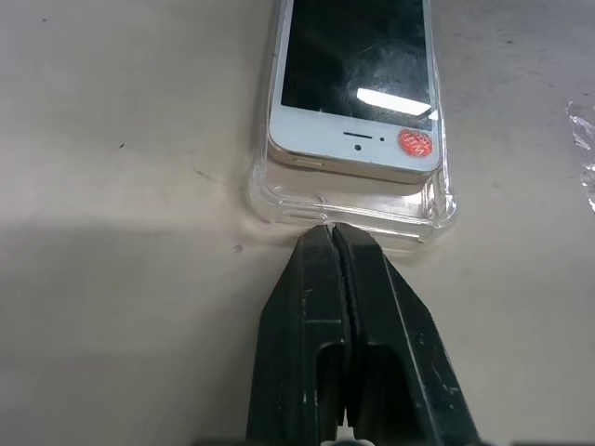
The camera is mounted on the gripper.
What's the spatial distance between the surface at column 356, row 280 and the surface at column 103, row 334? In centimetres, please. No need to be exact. 6 cm
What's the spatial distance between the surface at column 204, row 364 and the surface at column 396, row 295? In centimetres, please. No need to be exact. 5 cm
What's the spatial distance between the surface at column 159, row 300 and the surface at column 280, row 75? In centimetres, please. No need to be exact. 8 cm
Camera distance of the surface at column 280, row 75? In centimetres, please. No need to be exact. 12 cm
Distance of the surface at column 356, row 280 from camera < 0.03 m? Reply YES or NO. NO
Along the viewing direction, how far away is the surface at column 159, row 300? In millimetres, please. 90 mm
